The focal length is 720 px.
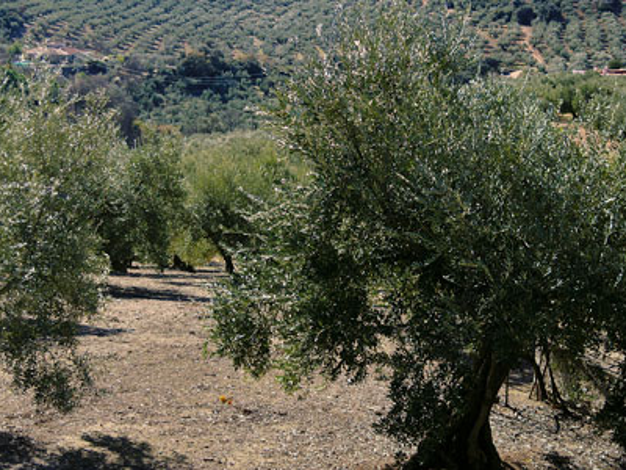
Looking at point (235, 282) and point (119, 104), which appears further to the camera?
point (119, 104)

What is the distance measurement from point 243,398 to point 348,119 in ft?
24.5

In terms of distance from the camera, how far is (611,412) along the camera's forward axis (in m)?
8.95

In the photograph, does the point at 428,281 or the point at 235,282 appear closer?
the point at 428,281

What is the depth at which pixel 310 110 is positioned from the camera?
9469 mm

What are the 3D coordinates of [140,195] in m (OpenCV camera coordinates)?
(-6.79, -1.57, 28.13)

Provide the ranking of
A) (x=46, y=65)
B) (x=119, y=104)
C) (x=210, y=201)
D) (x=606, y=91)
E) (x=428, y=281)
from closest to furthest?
(x=428, y=281)
(x=46, y=65)
(x=210, y=201)
(x=606, y=91)
(x=119, y=104)

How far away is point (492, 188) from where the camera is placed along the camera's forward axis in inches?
330

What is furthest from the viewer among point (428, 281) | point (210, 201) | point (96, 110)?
point (210, 201)

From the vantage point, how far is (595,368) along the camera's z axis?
9794 millimetres

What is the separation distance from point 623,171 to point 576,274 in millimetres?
1932

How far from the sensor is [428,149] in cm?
850

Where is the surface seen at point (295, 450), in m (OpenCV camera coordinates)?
(-0.30, 3.59, 12.00)

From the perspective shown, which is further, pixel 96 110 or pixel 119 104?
pixel 119 104

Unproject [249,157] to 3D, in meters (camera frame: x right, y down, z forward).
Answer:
(-3.54, -4.33, 40.14)

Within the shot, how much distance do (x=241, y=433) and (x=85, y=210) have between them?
190 inches

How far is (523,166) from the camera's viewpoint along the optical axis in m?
8.46

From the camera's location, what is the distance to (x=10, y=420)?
1223 centimetres

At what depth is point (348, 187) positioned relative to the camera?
355 inches

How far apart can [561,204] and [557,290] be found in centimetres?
98

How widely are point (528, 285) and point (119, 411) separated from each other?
8.50 metres

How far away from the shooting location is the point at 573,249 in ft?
26.1

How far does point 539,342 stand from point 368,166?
2927 millimetres
